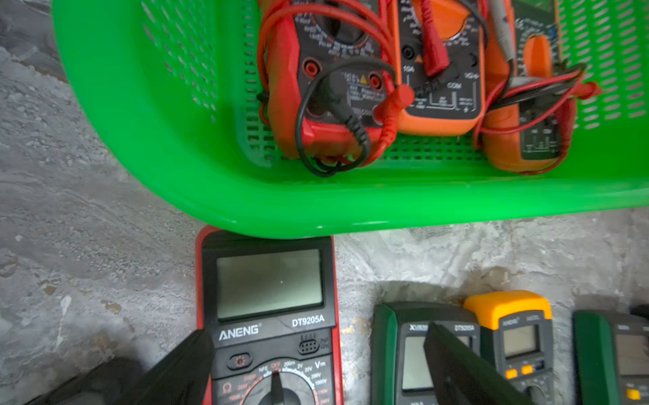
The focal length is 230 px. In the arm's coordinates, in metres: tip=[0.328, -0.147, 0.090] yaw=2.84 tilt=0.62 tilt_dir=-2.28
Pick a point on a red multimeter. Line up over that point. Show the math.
Red multimeter: at (270, 316)
Going straight down, the gripper lands at: (298, 303)
Gap right in the picture ≈ -0.017 m
Gap up in the picture ≈ -0.006 m
Picture right, in the arm's axes = (cos(yaw), sin(yaw)) = (cos(2.84), sin(2.84)) = (-0.955, 0.297)
Picture up, in the arm's axes = (-sin(yaw), cos(yaw)) = (-0.297, -0.955)
Move = gap right × picture right + gap up × picture up = -0.017 × (-0.955, 0.297) + (-0.006) × (-0.297, -0.955) = (0.018, 0.001) m
Target = tip + move = (0.328, -0.147) + (0.018, 0.001) = (0.346, -0.146) m
Distance to move = √(0.018² + 0.001²) = 0.018 m
Already lined up (within 0.02 m)? 0.018 < 0.02, so yes
